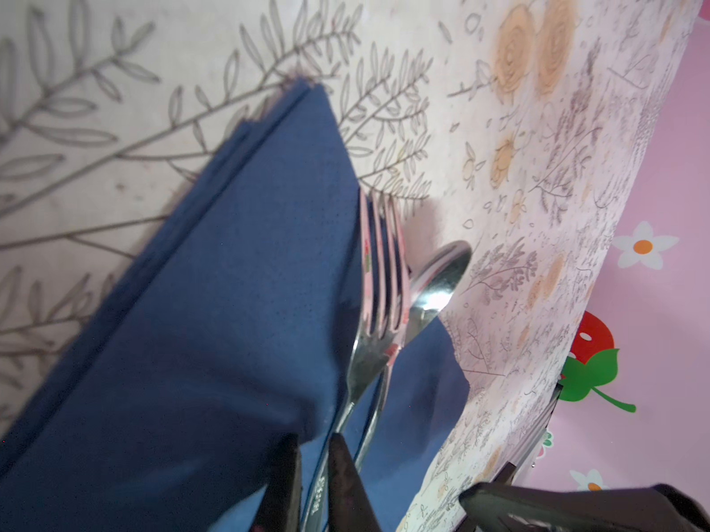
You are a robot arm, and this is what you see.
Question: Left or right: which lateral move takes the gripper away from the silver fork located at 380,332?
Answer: Left.

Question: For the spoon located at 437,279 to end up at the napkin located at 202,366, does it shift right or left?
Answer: Left.

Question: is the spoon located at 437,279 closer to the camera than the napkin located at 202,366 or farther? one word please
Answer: Farther.

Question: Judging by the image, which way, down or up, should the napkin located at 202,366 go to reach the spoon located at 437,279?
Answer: Up.

